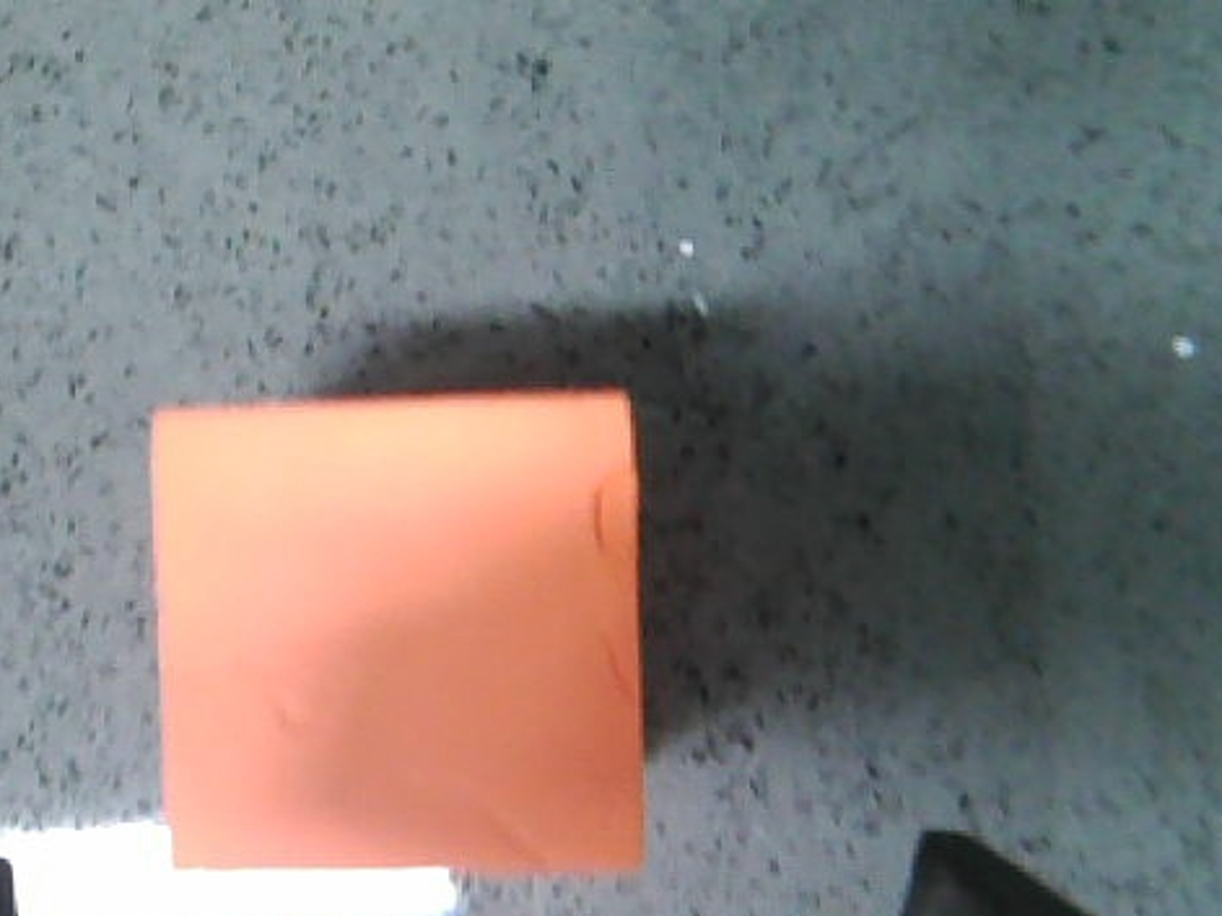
Operator: 27 millimeters wide hole, the orange cube pass or not
Robot: No
